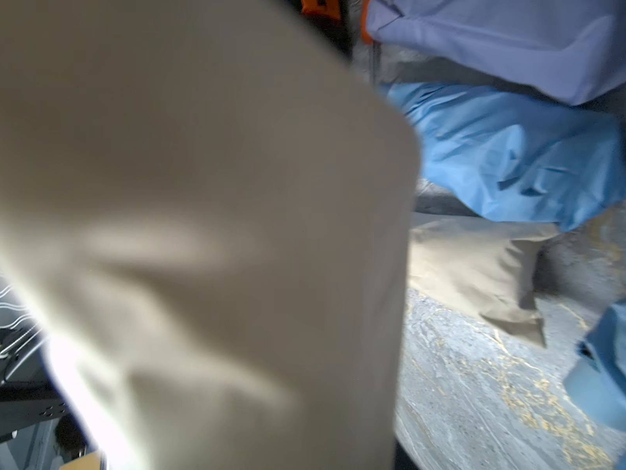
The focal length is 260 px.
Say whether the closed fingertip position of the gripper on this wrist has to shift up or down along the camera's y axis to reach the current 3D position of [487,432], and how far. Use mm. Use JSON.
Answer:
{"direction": "down", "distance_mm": 111}

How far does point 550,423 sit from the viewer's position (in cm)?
21.2

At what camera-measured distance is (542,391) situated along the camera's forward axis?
21.3 cm

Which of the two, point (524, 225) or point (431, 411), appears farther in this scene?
point (431, 411)

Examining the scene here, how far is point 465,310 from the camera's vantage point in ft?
0.653

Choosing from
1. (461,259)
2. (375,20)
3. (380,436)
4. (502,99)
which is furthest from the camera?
(375,20)

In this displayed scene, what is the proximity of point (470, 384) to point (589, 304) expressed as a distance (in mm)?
113

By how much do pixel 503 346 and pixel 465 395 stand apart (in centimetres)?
6.4

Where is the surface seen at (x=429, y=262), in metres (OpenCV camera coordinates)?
(0.089, 0.020, 0.217)

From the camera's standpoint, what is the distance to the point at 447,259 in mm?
205

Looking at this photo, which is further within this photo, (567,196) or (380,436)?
(567,196)

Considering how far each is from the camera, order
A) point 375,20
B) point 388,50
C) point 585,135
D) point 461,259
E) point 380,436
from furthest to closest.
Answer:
point 388,50 > point 375,20 > point 461,259 > point 585,135 > point 380,436

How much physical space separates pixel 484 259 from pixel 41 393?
506mm

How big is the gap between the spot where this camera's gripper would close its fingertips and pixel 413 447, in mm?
308

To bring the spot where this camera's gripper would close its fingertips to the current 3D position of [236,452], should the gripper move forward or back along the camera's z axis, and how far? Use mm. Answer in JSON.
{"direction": "back", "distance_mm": 39}

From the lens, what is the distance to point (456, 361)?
0.859ft

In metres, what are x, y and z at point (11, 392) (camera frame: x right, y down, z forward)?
(-0.363, 0.177, 0.283)

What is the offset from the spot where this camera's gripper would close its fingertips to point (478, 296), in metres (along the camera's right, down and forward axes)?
(0.120, -0.010, 0.096)

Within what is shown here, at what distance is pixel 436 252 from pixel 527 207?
0.063 m

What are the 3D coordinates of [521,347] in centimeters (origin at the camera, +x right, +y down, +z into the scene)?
(15.7, 8.0, 21.9)

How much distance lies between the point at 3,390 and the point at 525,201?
53.2 centimetres

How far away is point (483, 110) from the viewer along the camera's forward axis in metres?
0.178

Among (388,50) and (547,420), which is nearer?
(547,420)

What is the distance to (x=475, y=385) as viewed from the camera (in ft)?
0.823

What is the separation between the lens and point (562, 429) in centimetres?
20.7

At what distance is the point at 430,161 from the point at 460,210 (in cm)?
6.1

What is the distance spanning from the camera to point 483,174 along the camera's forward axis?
0.175m
